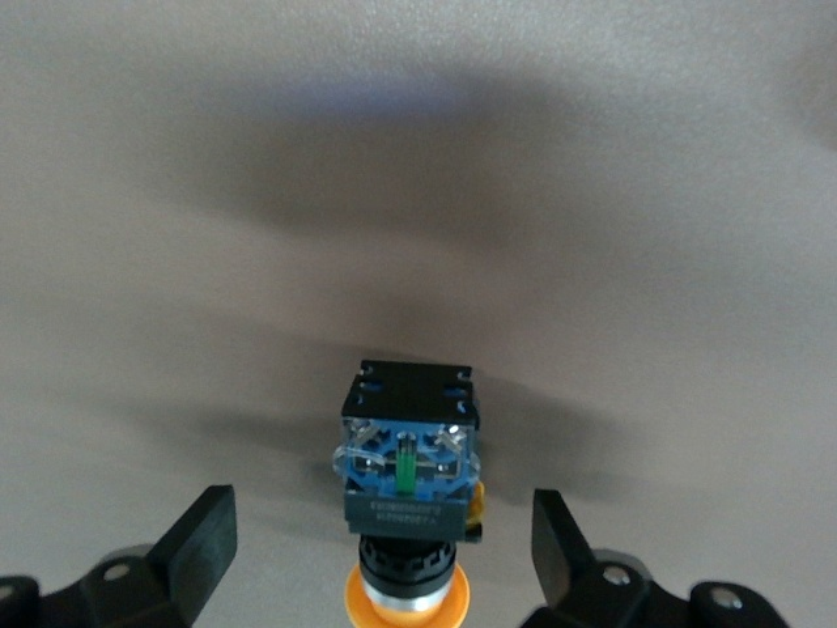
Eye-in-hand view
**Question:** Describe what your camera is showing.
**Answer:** A push-button switch with a black and blue contact block and an orange end is on a plain pale surface, between the two black fingers of my gripper at the bottom of the view.

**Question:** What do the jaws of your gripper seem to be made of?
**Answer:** Black plastic or dark-coated metal.

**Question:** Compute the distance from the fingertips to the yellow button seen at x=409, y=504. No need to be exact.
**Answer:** 4 cm from the fingertips.

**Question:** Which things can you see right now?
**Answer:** I can see a push-button switch with an orange end, a pale surface and the two black fingers of my gripper.

